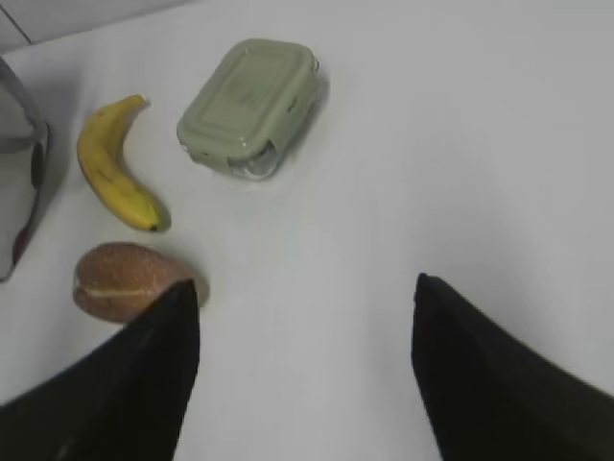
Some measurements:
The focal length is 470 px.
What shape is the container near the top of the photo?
Rectangular with rounded corners
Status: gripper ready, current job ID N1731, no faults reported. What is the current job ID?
N1731
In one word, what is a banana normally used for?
Eating
how far apart the lunch box at column 249, row 101 and point column 216, row 22
Measure in inches. Tell me briefly.
Estimated: 9.6 inches.
Would the lunch box at column 249, row 101 be more than 7 inches from the camera in this shot? Write 1 for yes and 0 for no.
1
Tell me the distance between point column 495, row 237 and the banana at column 110, row 173. Measure in inches. Tell me briefly.
Looks like 14.3 inches.
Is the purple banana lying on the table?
The banana on the table is yellow, not purple.
